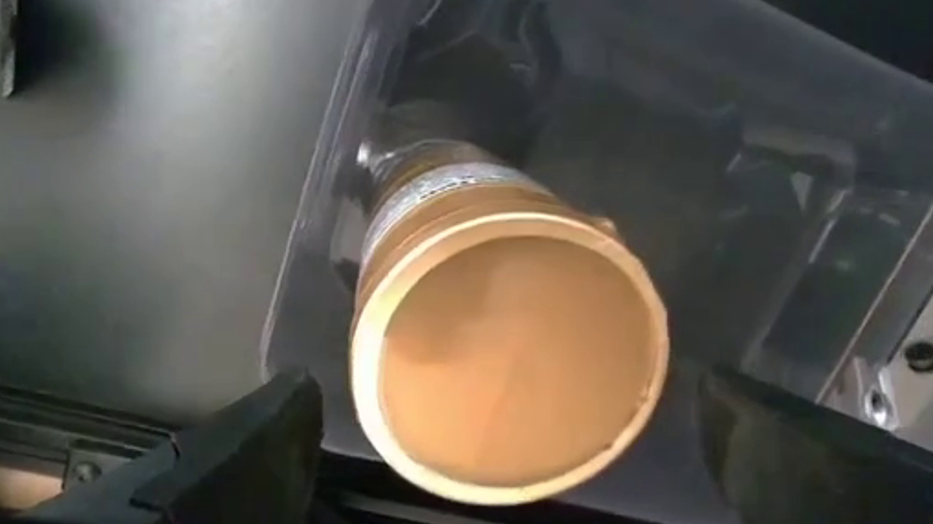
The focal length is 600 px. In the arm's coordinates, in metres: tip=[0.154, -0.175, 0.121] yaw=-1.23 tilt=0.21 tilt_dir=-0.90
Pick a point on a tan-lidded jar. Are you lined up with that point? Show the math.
Tan-lidded jar: at (501, 352)
Spot straight below the gripper: (497, 384)
Error right in the picture ≈ 0.001 m
Error up in the picture ≈ 0.006 m
Picture right, in the arm's axes = (cos(yaw), sin(yaw)) = (cos(-1.23), sin(-1.23)) = (0.334, -0.942)
Picture up, in the arm's axes = (-sin(yaw), cos(yaw)) = (0.942, 0.334)
Move = error right × picture right + error up × picture up = 0.001 × (0.334, -0.942) + 0.006 × (0.942, 0.334) = (0.006, 0.001) m
Target = tip + move = (0.154, -0.175) + (0.006, 0.001) = (0.160, -0.174) m
Length of the move = √(0.006² + 0.001²) = 0.006 m
Lined up (within 0.02 m)? 0.006 < 0.02, so yes
